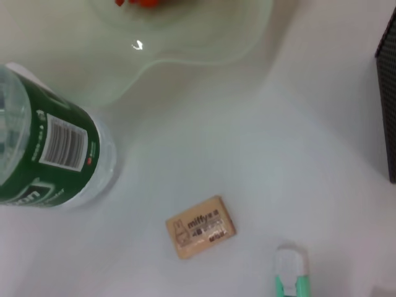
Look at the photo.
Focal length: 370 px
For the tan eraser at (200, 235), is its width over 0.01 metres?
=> Yep
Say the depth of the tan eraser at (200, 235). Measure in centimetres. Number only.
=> 19.2
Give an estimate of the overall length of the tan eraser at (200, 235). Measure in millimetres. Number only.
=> 32
